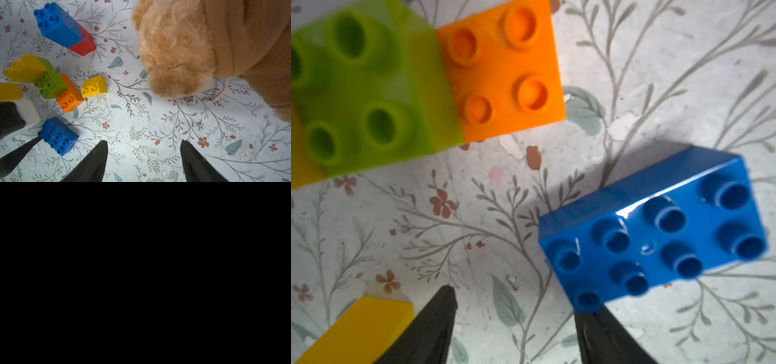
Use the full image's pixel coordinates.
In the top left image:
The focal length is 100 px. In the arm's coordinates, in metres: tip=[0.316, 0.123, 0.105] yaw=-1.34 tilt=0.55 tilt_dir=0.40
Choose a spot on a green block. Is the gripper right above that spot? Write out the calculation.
Green block: pixel (50, 85)
Going straight down, the gripper lands at: (150, 122)
Offset right in the image ≈ -0.164 m
Offset up in the image ≈ 0.062 m
Image right, in the arm's axes = (cos(yaw), sin(yaw)) = (cos(-1.34), sin(-1.34)) = (0.229, -0.973)
Image up, in the arm's axes = (-sin(yaw), cos(yaw)) = (0.973, 0.229)
Move = offset right × image right + offset up × image up = -0.164 × (0.229, -0.973) + 0.062 × (0.973, 0.229) = (0.023, 0.174) m
Target = tip + move = (0.316, 0.123) + (0.023, 0.174) = (0.339, 0.297) m
Length of the move = √(0.023² + 0.174²) = 0.176 m
Lined up (within 0.02 m)? 0.176 ≥ 0.02, so no
